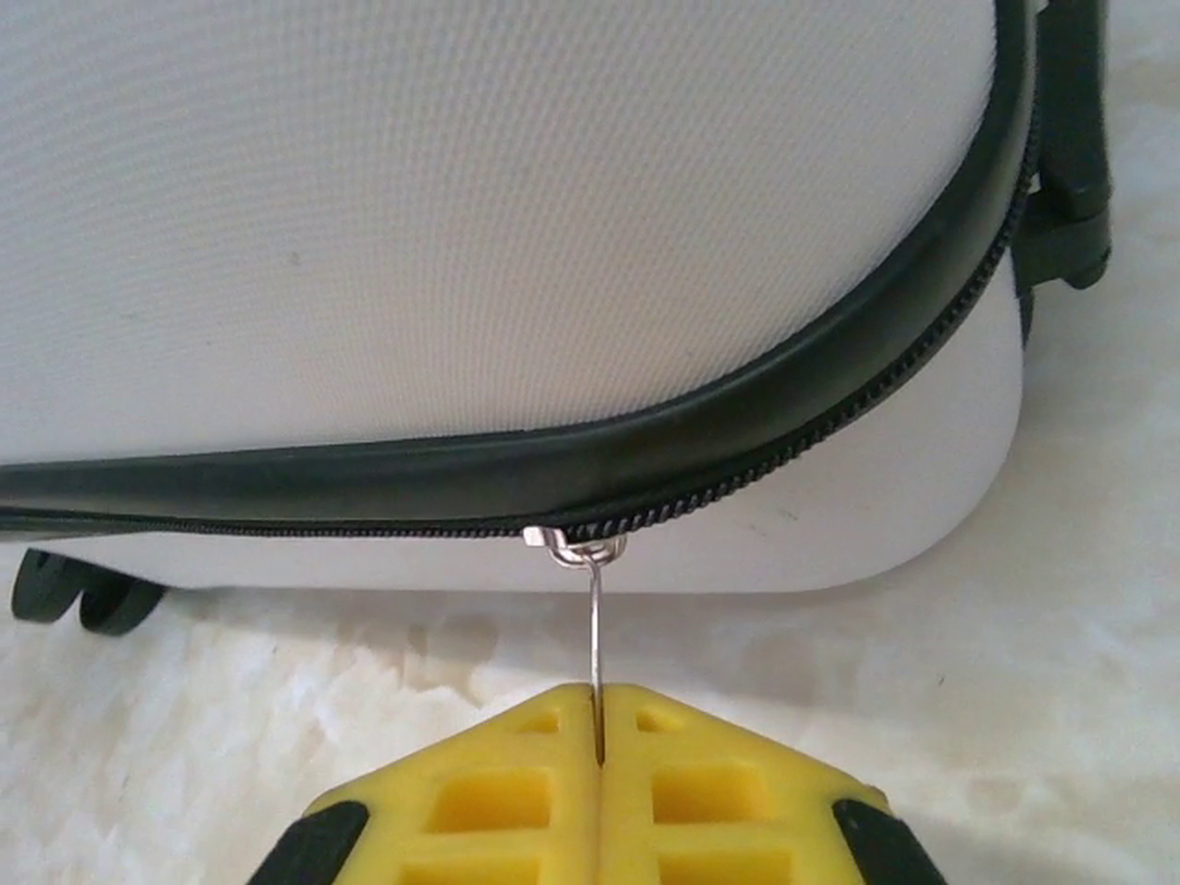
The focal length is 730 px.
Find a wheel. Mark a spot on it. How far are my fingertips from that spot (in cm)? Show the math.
Where the fingertips would meet: at (595, 724), depth ≈ 9.3 cm
Wheel: at (50, 579), depth ≈ 31.0 cm
Forward = object depth - fingertip depth = 31.0 - 9.3 = 21.7 cm
Right of the fingertips ≈ -23.4 cm
Down from the fingertips ≈ 2.1 cm
Distance = √(forward² + right² + down²) = √(21.7² + (-23.4)² + 2.1²) = 32.0 cm
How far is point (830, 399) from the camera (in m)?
0.08
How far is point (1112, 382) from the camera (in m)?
0.17
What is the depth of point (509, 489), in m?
0.09
